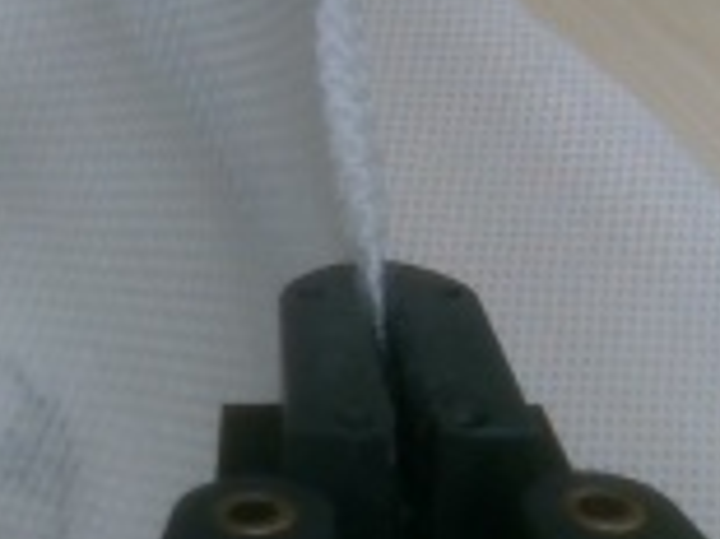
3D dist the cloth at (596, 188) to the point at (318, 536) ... 0.230 m.
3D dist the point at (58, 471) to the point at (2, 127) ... 0.079 m.
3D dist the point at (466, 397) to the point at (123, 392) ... 0.142 m.
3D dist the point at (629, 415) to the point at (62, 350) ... 0.140 m.
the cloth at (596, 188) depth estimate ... 0.284 m.
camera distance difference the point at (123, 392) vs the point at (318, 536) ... 0.145 m.
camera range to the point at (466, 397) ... 0.085 m.
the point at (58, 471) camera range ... 0.216 m.
